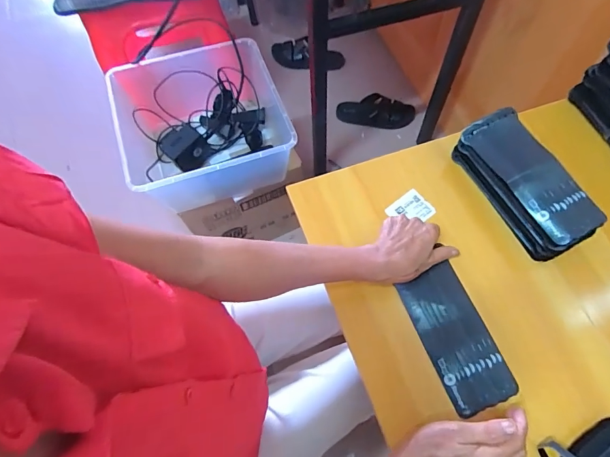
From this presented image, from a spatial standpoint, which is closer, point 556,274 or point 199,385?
point 199,385

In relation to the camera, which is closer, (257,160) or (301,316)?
(301,316)

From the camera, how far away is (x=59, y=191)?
240 millimetres

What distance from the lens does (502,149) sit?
491 millimetres

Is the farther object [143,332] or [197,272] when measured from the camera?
[197,272]

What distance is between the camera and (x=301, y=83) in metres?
1.38

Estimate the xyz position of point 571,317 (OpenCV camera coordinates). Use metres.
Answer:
(0.346, 0.116, 0.461)

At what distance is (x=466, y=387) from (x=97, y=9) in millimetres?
999

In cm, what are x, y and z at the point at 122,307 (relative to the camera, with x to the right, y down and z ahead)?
(-11.7, 5.1, 25.5)

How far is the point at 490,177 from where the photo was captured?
495 mm

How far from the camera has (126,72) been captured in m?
0.81

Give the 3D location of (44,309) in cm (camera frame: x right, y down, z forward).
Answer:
(-14.3, 4.5, 22.2)

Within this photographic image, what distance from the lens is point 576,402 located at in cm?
41.6

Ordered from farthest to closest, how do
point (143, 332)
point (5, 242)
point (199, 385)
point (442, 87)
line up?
point (442, 87) > point (199, 385) > point (143, 332) > point (5, 242)

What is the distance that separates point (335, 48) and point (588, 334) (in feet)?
3.96

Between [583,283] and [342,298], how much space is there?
328 mm

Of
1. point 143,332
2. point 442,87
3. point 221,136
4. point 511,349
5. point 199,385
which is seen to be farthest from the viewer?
point 442,87

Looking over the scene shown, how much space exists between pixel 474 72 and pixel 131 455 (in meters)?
1.00

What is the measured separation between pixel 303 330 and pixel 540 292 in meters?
0.33

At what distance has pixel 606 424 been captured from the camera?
0.39 meters

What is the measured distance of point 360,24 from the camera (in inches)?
28.45

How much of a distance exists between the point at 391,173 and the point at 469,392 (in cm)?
31.9

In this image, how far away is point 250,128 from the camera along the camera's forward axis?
33.38 inches
